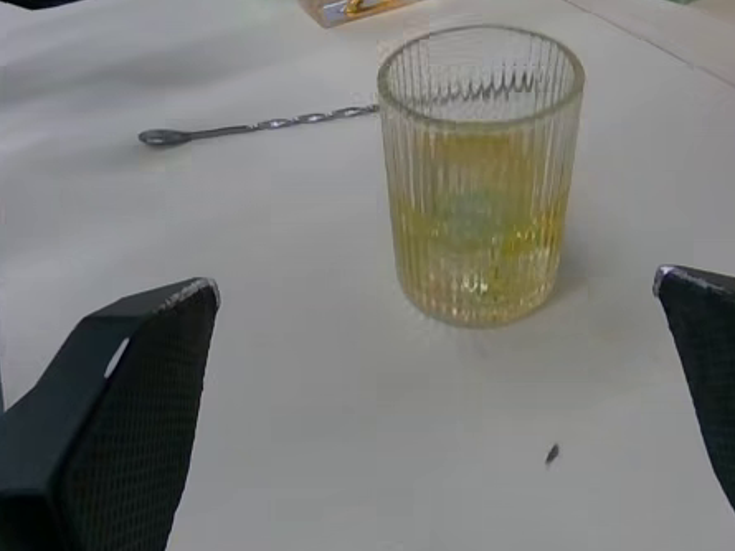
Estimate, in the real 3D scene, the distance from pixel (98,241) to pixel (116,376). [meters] ~0.264 meters
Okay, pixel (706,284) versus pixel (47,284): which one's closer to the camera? pixel (706,284)
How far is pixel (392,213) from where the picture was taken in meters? ~0.248 meters
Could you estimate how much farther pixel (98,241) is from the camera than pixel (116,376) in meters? ~0.242 meters
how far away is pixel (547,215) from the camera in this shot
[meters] ~0.225 meters
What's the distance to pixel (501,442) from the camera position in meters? ~0.223 meters
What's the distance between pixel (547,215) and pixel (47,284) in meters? ~0.219 meters
